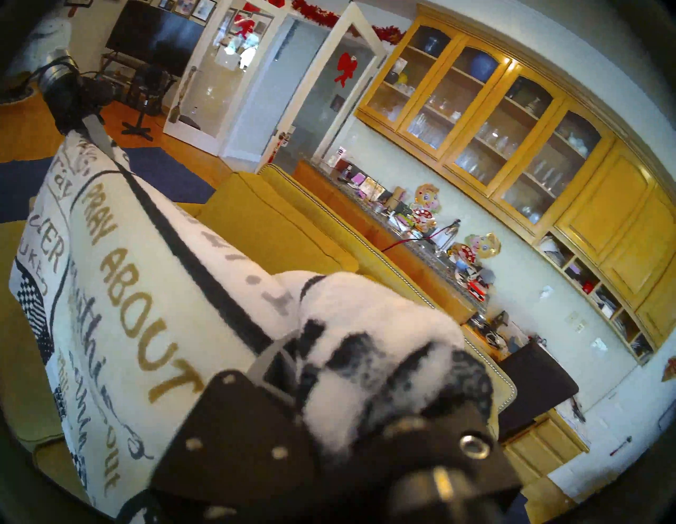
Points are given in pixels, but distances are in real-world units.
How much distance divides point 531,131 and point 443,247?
3.435ft

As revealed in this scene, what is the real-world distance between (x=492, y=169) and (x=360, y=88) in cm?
143.1

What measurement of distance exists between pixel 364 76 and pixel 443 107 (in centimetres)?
85.9

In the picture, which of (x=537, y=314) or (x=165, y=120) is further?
(x=165, y=120)

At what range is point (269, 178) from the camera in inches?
45.58

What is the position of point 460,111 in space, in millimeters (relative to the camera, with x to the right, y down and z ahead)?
(935, -1091, 1746)

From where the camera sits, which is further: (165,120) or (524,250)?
(165,120)

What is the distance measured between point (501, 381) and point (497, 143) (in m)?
1.617

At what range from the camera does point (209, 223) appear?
3.129 feet

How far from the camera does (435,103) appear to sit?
1.830m

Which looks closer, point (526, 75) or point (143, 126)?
point (526, 75)

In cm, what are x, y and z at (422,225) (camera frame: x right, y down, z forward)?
(78.1, -29.7, 221.7)

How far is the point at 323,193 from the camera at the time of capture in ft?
6.443

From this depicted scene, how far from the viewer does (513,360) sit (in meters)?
1.314

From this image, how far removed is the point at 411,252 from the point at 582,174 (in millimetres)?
1265

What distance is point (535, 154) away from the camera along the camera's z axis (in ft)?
4.945

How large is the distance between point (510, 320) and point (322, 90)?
2562 millimetres

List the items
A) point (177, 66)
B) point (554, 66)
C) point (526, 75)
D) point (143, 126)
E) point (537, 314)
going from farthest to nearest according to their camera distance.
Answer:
point (177, 66) > point (143, 126) > point (537, 314) > point (526, 75) > point (554, 66)

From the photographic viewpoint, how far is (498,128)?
1.640 meters

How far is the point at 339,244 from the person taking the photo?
1.019m

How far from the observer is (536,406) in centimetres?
126.2

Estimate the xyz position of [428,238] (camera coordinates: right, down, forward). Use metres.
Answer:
(0.799, -0.174, 2.127)

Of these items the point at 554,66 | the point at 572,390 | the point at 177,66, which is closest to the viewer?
the point at 572,390
